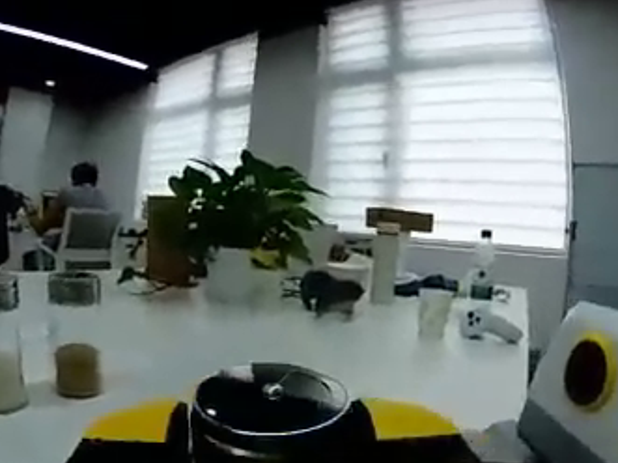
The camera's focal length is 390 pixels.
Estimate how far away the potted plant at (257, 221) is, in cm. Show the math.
Real size ≈ 30.3 cm
Edge pixels: (185, 240), (309, 209)
Size in the image = √((309 − 185)² + (240 − 209)²) = 128 px
Distance from the camera = focal length × real size / size in the image = 390 × 30.3 / 128 = 92.3 cm
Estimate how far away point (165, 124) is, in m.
3.968
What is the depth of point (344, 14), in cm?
259.9
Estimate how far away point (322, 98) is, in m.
2.709
